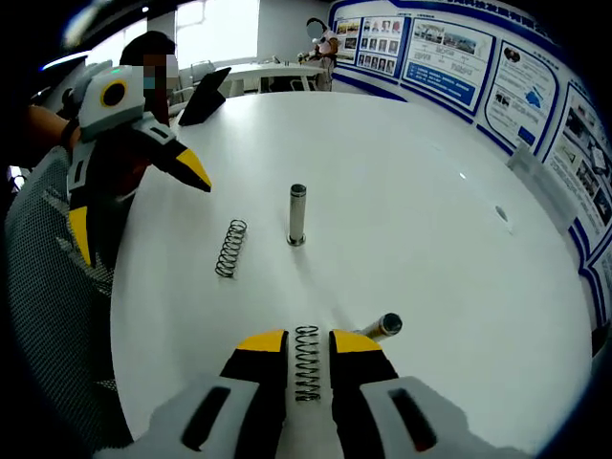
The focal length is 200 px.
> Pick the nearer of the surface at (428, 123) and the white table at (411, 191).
white table at (411, 191)
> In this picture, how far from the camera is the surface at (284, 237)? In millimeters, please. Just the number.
181
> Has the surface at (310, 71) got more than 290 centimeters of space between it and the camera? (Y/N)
N.
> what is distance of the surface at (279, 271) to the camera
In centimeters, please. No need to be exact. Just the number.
16
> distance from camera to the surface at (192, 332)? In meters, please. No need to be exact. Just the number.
0.12
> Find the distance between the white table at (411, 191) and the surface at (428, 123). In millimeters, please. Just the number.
519
